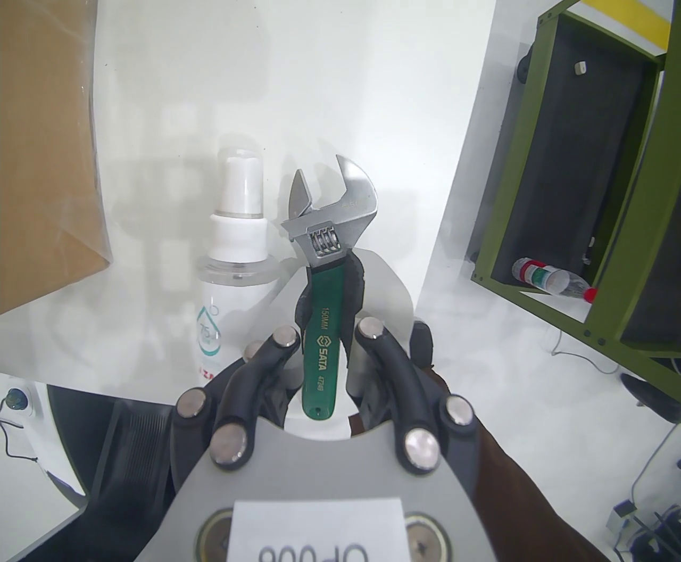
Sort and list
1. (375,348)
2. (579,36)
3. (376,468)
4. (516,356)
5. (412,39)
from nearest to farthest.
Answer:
1. (376,468)
2. (375,348)
3. (412,39)
4. (579,36)
5. (516,356)

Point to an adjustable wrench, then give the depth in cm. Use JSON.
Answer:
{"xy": [332, 213], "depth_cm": 11.8}

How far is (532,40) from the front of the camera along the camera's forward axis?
0.61 metres

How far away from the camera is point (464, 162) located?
2.279 feet

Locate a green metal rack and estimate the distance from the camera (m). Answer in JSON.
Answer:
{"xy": [585, 186], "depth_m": 0.622}

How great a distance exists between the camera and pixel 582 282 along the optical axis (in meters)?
0.53

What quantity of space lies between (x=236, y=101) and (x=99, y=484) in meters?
0.74

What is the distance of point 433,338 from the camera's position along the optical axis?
2.784ft

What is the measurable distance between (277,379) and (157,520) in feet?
2.27

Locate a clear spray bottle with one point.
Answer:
(233, 255)

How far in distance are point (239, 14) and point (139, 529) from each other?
0.79 m

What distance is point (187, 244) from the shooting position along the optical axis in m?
0.14

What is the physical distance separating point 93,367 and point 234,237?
134mm

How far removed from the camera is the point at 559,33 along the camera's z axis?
504mm

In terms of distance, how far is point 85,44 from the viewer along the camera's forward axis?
10.5cm

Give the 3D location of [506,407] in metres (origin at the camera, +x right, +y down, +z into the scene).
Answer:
(0.689, 0.546, 0.969)

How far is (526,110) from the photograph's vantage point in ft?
1.83

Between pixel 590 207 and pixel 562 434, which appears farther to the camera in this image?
pixel 562 434

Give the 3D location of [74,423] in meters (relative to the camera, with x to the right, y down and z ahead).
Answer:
(-0.555, 0.329, 0.501)

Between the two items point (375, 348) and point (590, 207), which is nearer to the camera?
point (375, 348)
